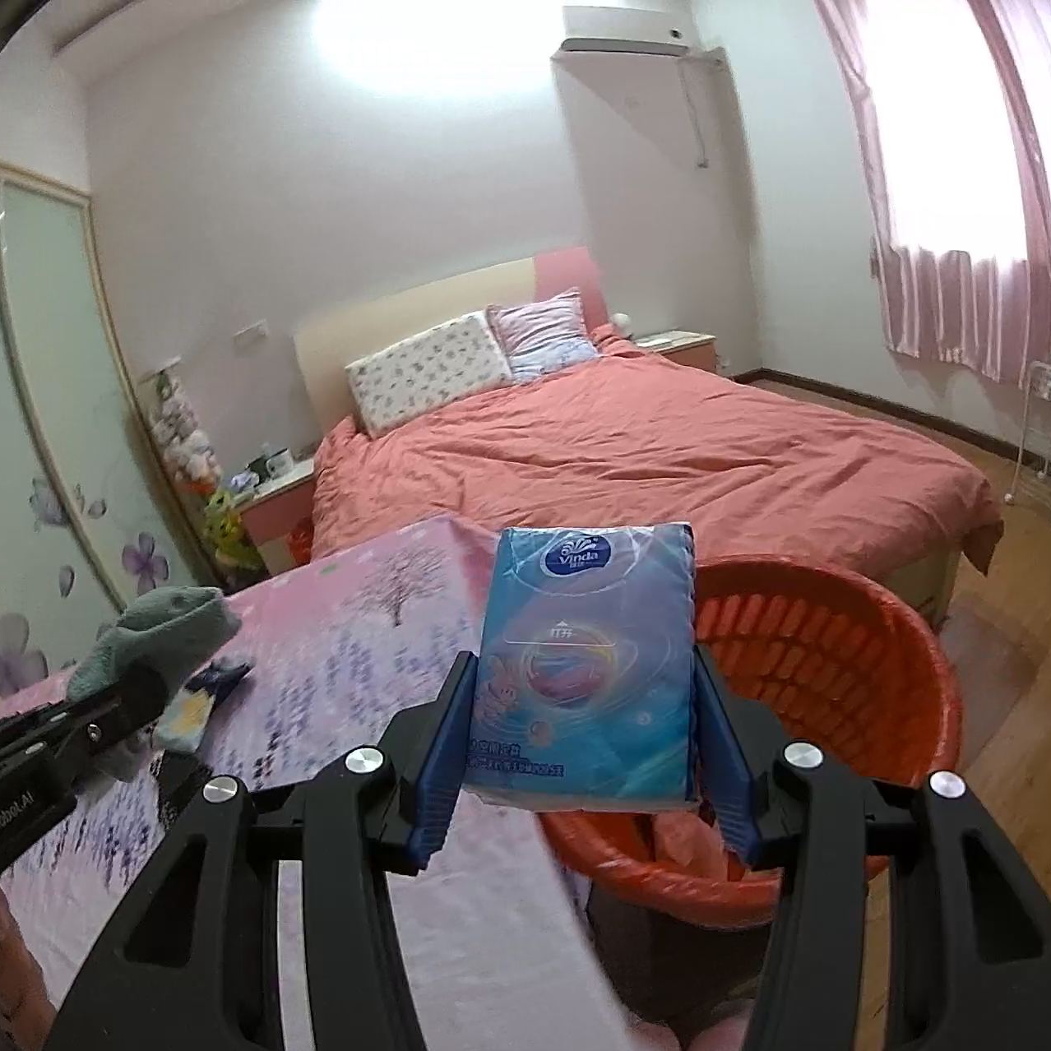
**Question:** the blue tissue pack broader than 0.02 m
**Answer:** yes

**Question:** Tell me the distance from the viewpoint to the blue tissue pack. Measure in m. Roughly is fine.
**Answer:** 0.11 m

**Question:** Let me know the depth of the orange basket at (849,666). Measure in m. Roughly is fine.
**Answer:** 0.36 m

